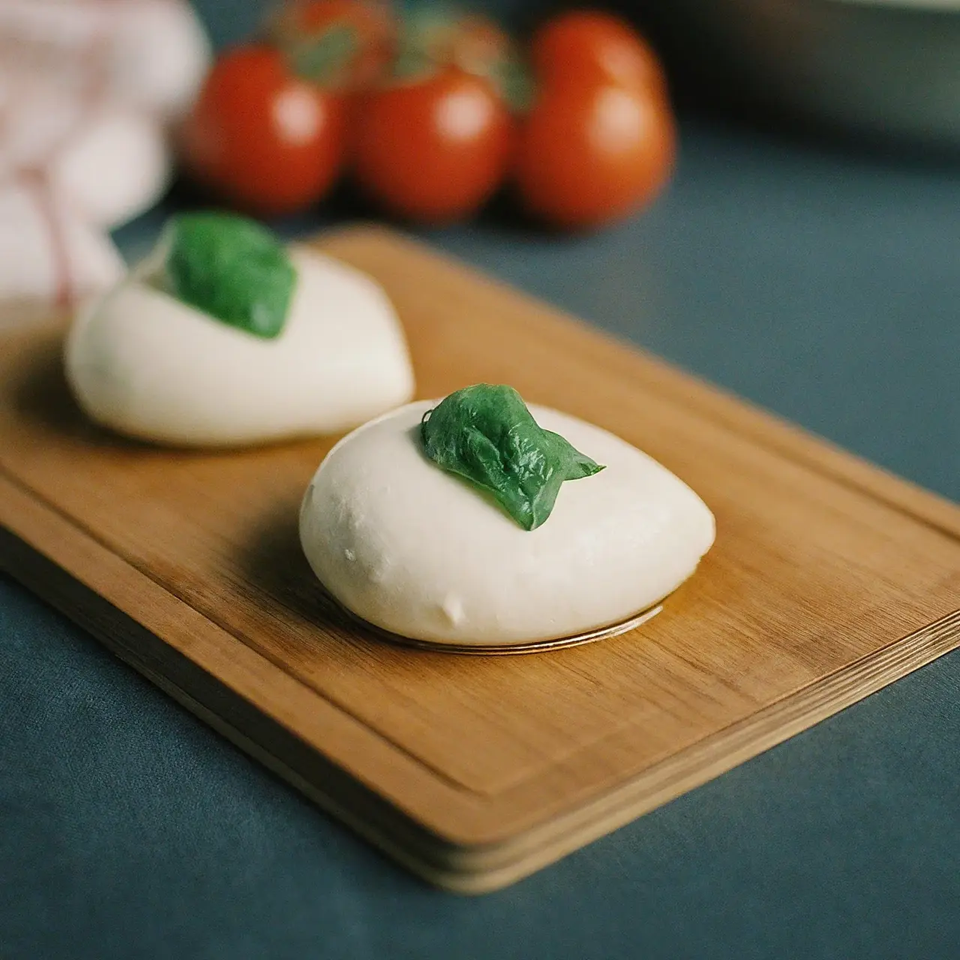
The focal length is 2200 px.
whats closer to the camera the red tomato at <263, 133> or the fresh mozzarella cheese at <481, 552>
Should be the fresh mozzarella cheese.
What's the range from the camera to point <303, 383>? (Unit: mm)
About 580 millimeters.
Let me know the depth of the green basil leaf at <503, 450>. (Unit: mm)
Approximately 505 millimeters.
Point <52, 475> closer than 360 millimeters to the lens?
No
